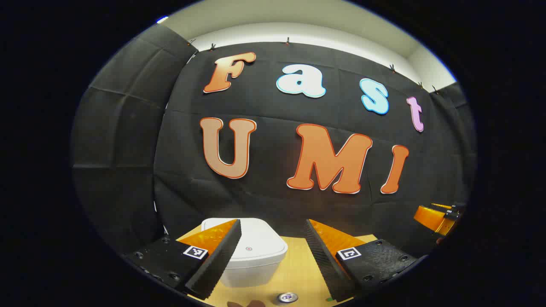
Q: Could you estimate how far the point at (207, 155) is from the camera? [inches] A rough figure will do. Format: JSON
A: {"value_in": 26}
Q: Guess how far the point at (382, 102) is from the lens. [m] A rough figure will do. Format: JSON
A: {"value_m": 0.52}
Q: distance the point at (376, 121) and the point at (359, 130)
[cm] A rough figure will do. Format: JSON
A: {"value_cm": 13}
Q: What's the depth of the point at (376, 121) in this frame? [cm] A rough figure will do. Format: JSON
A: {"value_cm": 54}
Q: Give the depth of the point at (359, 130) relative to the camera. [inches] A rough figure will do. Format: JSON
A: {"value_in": 22}
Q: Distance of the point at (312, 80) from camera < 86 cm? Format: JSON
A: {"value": true}
